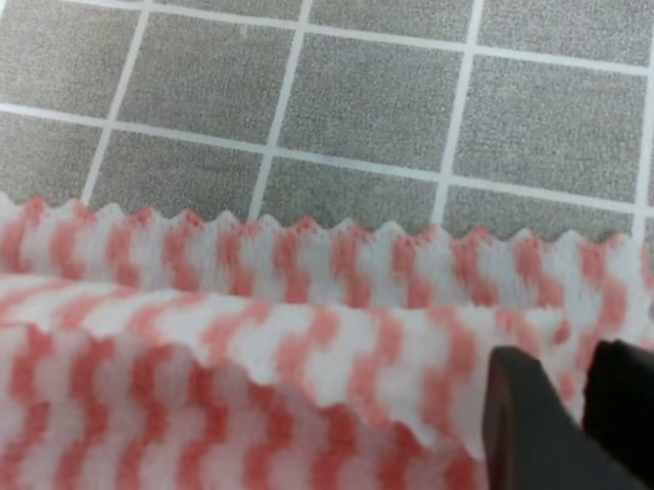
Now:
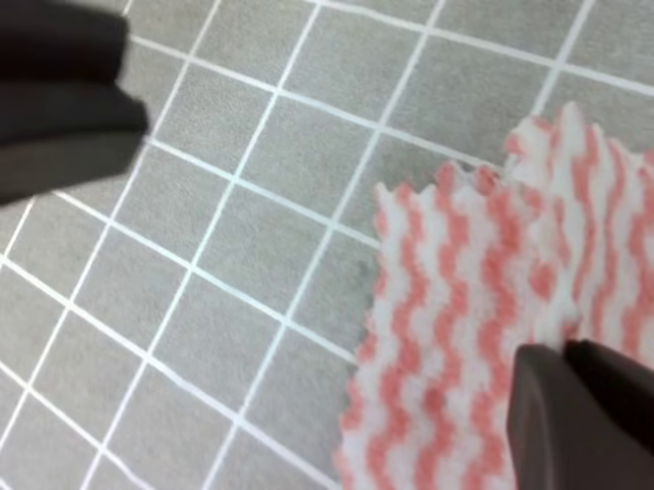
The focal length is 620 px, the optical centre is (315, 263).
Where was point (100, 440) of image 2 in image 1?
out of view
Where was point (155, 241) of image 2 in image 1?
out of view
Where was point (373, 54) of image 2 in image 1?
out of view
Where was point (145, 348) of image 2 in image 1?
out of view
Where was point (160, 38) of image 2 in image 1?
out of view
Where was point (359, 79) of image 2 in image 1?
out of view
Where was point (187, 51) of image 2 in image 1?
out of view
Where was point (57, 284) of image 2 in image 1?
out of view
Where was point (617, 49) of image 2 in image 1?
[17, 77]
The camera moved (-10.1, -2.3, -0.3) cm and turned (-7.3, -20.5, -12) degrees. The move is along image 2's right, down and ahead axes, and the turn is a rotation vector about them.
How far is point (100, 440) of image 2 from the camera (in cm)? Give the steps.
In image 1: out of view, so can't triangulate
Estimated depth: about 24.9 cm
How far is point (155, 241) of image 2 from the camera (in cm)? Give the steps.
In image 1: out of view, so can't triangulate
Estimated depth: about 25.9 cm
